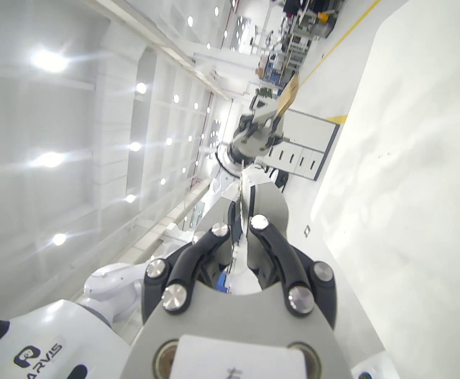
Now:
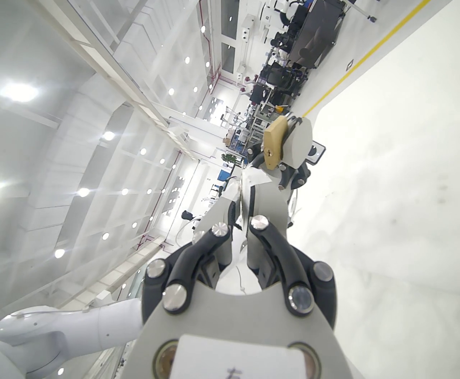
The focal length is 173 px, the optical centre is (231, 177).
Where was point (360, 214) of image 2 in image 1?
[419, 186]
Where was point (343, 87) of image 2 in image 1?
out of view
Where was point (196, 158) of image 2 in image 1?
[229, 97]
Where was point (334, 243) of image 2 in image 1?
[380, 214]
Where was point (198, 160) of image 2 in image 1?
[232, 99]
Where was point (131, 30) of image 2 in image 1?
out of view
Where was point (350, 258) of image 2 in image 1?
[395, 235]
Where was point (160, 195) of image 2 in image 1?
[200, 141]
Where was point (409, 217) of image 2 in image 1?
out of view
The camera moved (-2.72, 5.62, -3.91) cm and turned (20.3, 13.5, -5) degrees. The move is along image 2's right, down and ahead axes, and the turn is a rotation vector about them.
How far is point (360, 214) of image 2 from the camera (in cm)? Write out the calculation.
Match in image 1: (419, 186)
Lens distortion: too large to triangulate
Estimated depth: about 30.1 cm
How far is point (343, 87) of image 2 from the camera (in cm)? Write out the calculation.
Match in image 1: out of view, so can't triangulate
Estimated depth: about 197.5 cm
